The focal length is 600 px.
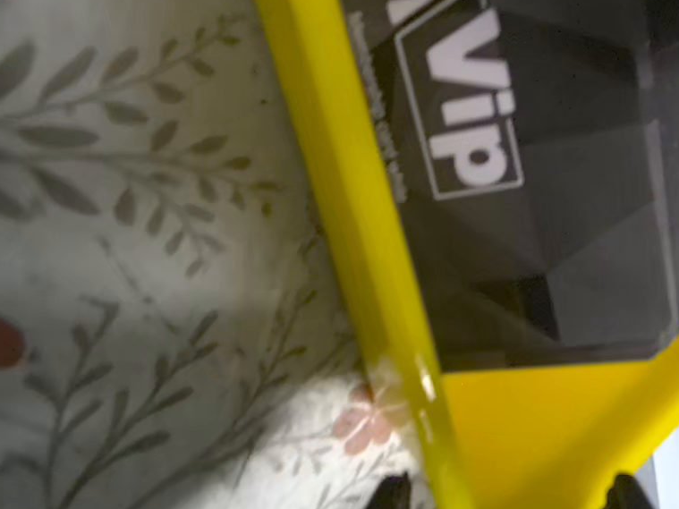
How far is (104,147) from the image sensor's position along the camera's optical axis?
9.9 cm

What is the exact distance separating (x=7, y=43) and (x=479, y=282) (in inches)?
2.87

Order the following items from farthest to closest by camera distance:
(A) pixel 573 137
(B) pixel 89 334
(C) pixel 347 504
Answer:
(C) pixel 347 504 > (B) pixel 89 334 > (A) pixel 573 137

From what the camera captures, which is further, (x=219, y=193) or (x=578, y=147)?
(x=219, y=193)

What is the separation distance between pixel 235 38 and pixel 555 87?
5.2 cm

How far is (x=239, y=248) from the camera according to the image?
110 millimetres

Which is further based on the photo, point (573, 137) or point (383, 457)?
point (383, 457)

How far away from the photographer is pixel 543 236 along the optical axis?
0.092m

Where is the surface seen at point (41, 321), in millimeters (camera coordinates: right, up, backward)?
(-39, -8, -101)

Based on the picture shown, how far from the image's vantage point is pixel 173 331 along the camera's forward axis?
0.355 ft

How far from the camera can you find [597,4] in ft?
0.243

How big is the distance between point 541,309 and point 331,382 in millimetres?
44

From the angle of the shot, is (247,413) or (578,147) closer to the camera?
(578,147)

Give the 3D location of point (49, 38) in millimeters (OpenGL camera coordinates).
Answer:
(-38, 28, -93)

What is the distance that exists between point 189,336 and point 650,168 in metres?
0.078

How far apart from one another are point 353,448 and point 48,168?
70 mm

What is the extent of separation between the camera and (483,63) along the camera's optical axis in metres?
0.082

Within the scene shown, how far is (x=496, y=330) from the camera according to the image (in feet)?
0.335

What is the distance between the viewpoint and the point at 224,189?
4.20 inches

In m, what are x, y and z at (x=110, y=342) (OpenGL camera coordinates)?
(-0.032, -0.011, -0.105)

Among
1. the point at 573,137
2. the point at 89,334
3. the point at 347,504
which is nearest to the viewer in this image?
the point at 573,137

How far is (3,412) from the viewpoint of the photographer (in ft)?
0.333
